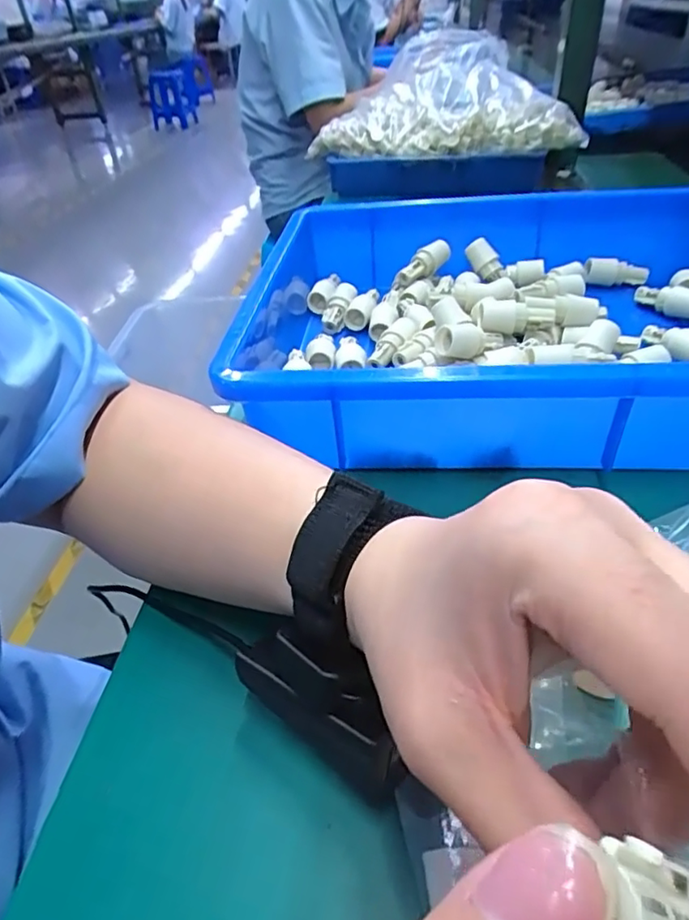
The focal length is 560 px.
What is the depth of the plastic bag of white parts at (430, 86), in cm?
85.9
